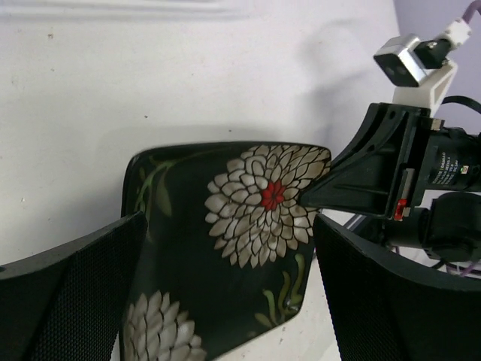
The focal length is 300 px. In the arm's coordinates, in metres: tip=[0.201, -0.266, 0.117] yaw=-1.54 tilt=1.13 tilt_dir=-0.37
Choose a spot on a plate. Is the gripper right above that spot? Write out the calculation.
Plate: pixel (225, 233)
Where the gripper would land: (165, 215)
Offset right in the picture ≈ 0.055 m
Offset up in the picture ≈ -0.015 m
Picture right, in the arm's axes = (cos(yaw), sin(yaw)) = (cos(-1.54), sin(-1.54)) = (0.031, -1.000)
Picture up, in the arm's axes = (-sin(yaw), cos(yaw)) = (1.000, 0.031)
Move = offset right × picture right + offset up × picture up = 0.055 × (0.031, -1.000) + (-0.015) × (1.000, 0.031) = (-0.013, -0.055) m
New position = tip + move = (0.201, -0.266) + (-0.013, -0.055) = (0.188, -0.321) m
Distance to move = √((-0.013)² + (-0.055)²) = 0.057 m
Lined up (within 0.02 m)? 0.057 ≥ 0.02, so no
